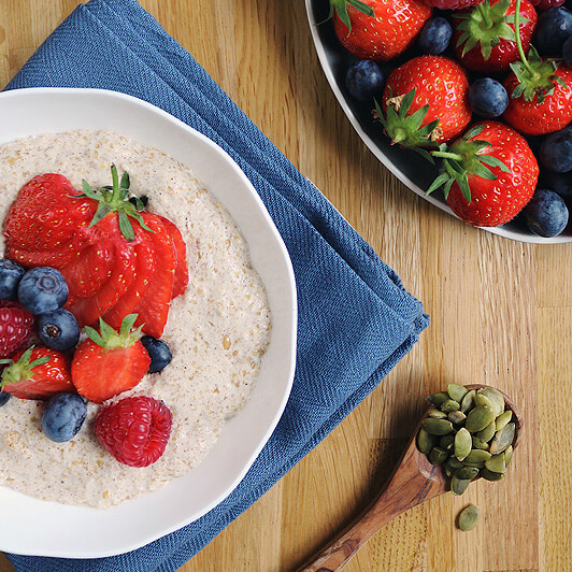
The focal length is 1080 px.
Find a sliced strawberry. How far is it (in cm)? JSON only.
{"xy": [110, 361], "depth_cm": 36.0}
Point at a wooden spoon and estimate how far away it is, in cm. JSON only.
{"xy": [348, 542], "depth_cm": 41.3}
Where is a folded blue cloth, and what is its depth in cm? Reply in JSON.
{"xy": [326, 295], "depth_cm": 39.7}
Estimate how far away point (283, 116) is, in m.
0.416
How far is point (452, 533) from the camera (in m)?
0.429
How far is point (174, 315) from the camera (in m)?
0.380
